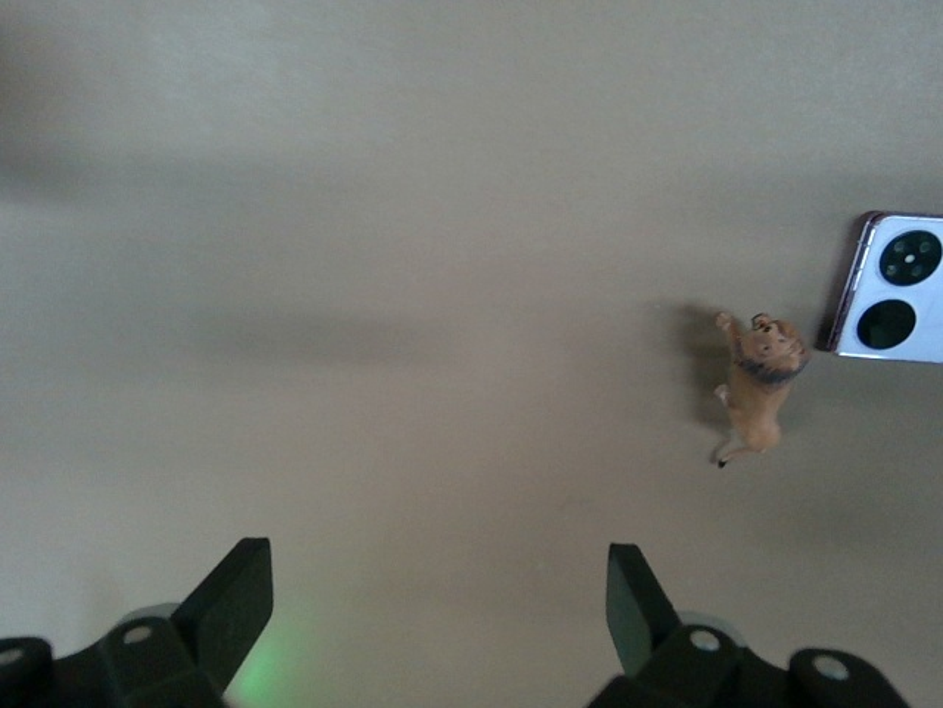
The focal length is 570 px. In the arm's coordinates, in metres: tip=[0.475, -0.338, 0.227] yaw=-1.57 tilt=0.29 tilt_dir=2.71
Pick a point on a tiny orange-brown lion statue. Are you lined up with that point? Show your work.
Tiny orange-brown lion statue: pixel (768, 353)
Spot straight below the gripper: (502, 333)
Offset right in the image ≈ 0.144 m
Offset up in the image ≈ 0.015 m (as if seen from straight overhead; perspective puts the point's pixel below the landing spot)
Image right, in the arm's axes = (cos(yaw), sin(yaw)) = (cos(-1.57), sin(-1.57)) = (0.001, -1.000)
Image up, in the arm's axes = (-sin(yaw), cos(yaw)) = (1.000, 0.001)
Move = offset right * image right + offset up * image up = 0.144 * (0.001, -1.000) + 0.015 * (1.000, 0.001) = (0.015, -0.144) m
Goal = tip + move = (0.475, -0.338) + (0.015, -0.144) = (0.490, -0.482) m
Distance to move = sqrt(0.015^2 + (-0.144)^2) = 0.145 m
Lined up (within 0.02 m)? 0.145 >= 0.02, so no
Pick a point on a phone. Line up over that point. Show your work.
Phone: pixel (889, 317)
Spot straight below the gripper: (502, 333)
Offset right in the image ≈ 0.229 m
Offset up in the image ≈ 0.020 m
Image right, in the arm's axes = (cos(yaw), sin(yaw)) = (cos(-1.57), sin(-1.57)) = (0.001, -1.000)
Image up, in the arm's axes = (-sin(yaw), cos(yaw)) = (1.000, 0.001)
Move = offset right * image right + offset up * image up = 0.229 * (0.001, -1.000) + 0.020 * (1.000, 0.001) = (0.020, -0.229) m
Goal = tip + move = (0.475, -0.338) + (0.020, -0.229) = (0.495, -0.567) m
Distance to move = sqrt(0.020^2 + (-0.229)^2) = 0.230 m
Lined up before the move (within 0.02 m)? 0.230 >= 0.02, so no
